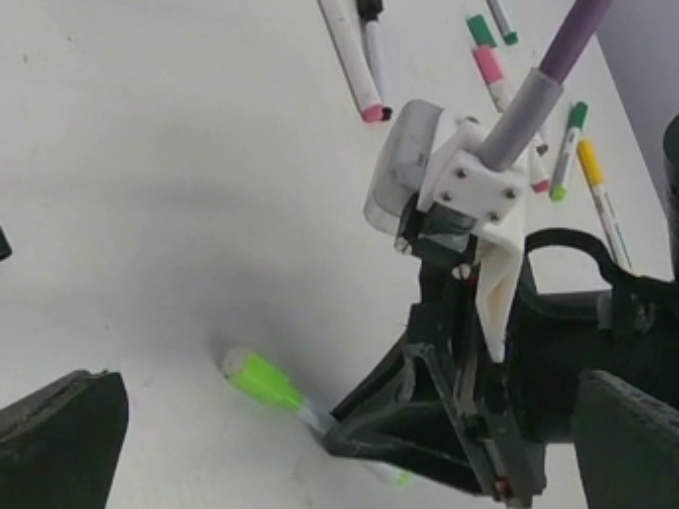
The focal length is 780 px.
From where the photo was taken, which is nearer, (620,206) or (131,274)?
(131,274)

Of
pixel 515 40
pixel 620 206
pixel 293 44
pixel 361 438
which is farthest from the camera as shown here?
pixel 620 206

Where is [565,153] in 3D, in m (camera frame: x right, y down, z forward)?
(0.186, -0.083, 0.644)

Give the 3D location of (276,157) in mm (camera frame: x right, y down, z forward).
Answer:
(-33, -50, 411)

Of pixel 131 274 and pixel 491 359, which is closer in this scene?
pixel 491 359

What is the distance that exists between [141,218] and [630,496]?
0.857ft

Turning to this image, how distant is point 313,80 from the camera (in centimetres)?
45.9

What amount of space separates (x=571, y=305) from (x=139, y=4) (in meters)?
0.253

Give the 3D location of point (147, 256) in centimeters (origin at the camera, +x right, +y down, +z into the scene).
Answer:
(-8.2, 0.1, 33.1)

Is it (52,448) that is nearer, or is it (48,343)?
(52,448)

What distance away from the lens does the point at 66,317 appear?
295 millimetres

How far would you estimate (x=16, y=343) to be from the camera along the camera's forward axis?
278 millimetres

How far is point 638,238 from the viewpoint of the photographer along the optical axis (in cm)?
70.1

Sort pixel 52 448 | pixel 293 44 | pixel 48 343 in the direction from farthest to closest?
pixel 293 44 → pixel 48 343 → pixel 52 448

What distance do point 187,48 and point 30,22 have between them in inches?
3.21

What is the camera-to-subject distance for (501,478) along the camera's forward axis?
29.1 centimetres

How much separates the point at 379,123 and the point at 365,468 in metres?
0.218

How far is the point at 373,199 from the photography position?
23.0 centimetres

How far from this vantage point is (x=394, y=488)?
378 mm

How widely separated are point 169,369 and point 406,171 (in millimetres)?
147

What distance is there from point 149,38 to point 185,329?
0.485 feet

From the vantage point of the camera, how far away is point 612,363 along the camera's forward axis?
261mm

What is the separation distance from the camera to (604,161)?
0.714 meters
